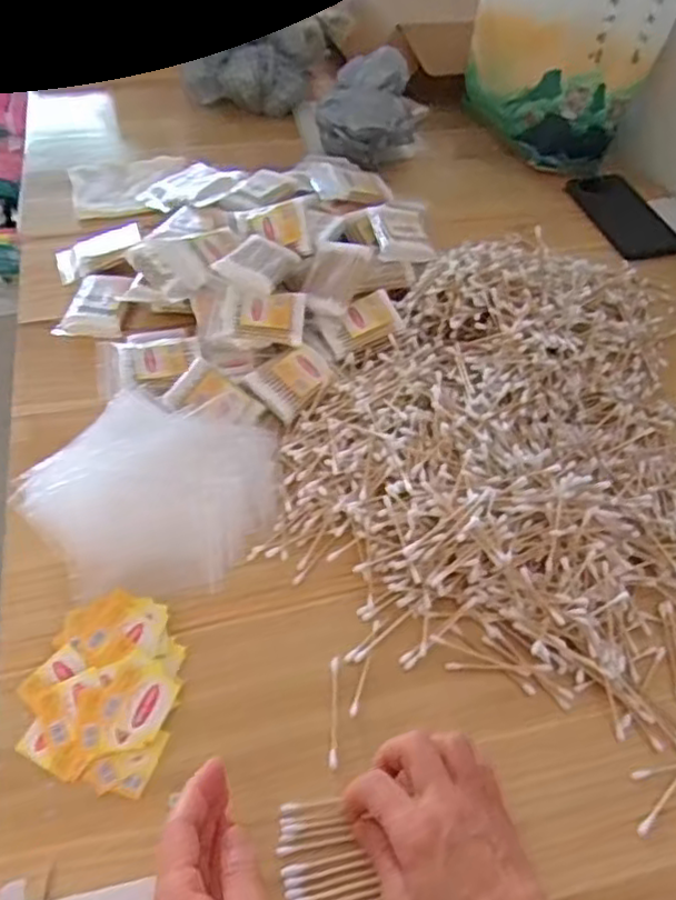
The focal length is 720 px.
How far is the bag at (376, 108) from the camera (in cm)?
85.2
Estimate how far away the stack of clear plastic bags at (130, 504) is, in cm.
54.3
